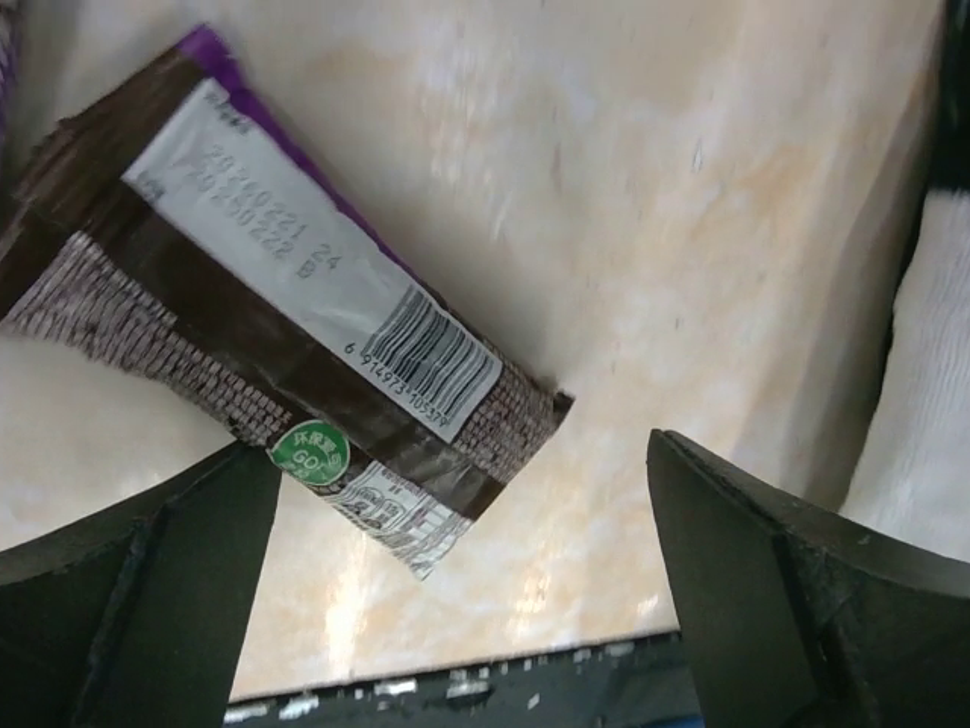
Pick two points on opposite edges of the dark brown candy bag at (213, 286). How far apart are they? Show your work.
True size: about 11.6 cm
Opposite edges: (48, 137), (472, 520)
Size in pixels = sqrt((472 - 48)^2 + (520 - 137)^2) = 571 px
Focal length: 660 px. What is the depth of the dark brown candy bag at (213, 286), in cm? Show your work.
Depth = focal length * true size / size in pixels = 660 * 11.6 / 571 = 13.4 cm
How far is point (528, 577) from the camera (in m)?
0.217
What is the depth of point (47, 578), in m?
0.071
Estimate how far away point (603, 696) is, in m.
0.271
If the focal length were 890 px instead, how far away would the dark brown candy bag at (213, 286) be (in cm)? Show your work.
Depth = focal length * true size / size in pixels = 890 * 11.6 / 571 = 18.1 cm
